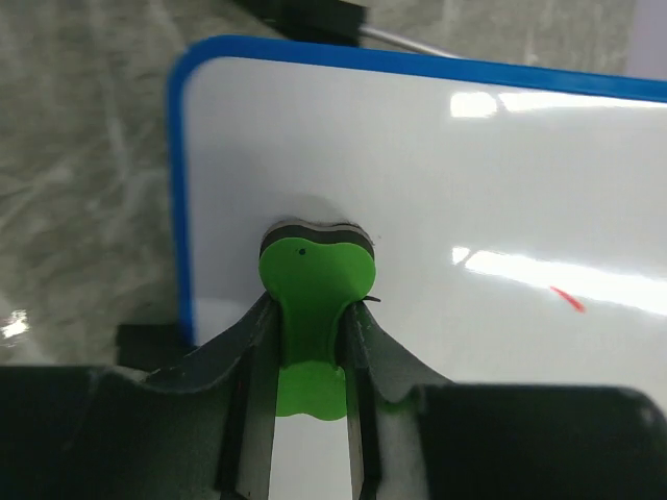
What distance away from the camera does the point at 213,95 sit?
0.423 ft

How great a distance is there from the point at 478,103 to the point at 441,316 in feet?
0.268

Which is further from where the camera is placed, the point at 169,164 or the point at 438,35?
the point at 438,35

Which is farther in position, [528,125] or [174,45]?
[174,45]

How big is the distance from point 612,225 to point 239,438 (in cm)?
15.0

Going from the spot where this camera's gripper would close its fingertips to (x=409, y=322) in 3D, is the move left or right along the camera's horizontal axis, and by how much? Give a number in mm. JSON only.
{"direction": "right", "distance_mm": 37}

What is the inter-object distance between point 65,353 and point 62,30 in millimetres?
117

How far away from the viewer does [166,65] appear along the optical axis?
0.155 meters

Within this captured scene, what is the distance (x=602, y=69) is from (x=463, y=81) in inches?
17.09

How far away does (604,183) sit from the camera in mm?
143

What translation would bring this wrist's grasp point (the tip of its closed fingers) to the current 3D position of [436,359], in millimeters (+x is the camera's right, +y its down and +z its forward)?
(51, 29, 28)

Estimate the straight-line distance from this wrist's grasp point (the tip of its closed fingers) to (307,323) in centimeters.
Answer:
1.6

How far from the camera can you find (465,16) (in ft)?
0.873

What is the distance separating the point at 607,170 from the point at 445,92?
0.065m

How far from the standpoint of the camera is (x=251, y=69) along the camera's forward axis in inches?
4.94

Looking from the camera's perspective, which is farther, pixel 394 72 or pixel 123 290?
pixel 123 290

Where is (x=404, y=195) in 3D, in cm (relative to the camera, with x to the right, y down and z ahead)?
(2.5, -2.0, 14.0)

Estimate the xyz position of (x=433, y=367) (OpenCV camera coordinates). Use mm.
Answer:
(44, 50, 179)

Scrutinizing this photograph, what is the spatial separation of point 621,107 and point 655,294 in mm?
83

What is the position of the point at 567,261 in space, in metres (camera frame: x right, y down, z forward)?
(0.091, 0.004, 0.157)

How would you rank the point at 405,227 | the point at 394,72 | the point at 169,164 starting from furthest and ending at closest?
1. the point at 169,164
2. the point at 405,227
3. the point at 394,72

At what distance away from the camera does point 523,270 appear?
15.8cm

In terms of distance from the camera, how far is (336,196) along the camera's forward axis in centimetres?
13.9

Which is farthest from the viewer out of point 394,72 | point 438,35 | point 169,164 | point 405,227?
point 438,35

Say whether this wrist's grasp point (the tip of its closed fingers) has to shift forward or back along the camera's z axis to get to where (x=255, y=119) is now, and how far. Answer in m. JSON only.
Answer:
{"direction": "back", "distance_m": 0.019}

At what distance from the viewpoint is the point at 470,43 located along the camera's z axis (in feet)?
0.909

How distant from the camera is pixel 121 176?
0.156 m
